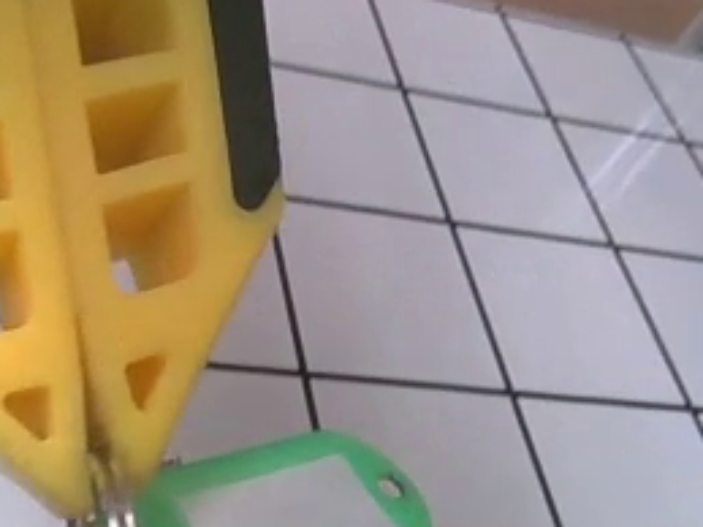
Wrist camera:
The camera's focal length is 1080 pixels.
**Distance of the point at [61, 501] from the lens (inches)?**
roughly 4.4 inches

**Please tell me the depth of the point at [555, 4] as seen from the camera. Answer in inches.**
roughly 31.4 inches

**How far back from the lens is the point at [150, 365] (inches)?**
roughly 4.6 inches

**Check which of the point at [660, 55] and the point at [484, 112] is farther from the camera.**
the point at [660, 55]

